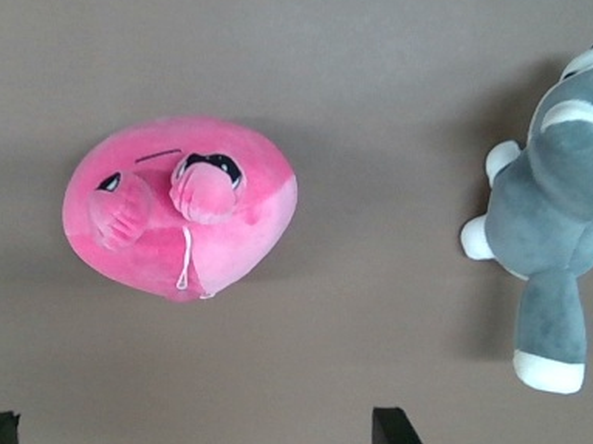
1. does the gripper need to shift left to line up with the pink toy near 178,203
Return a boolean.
true
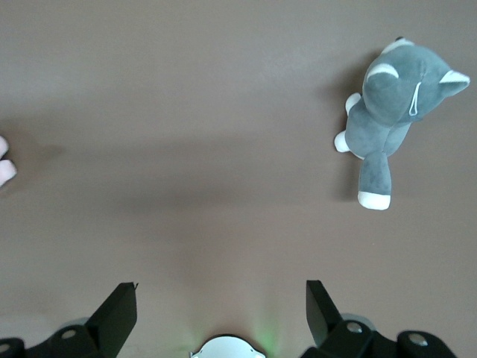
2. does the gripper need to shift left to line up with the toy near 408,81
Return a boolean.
false
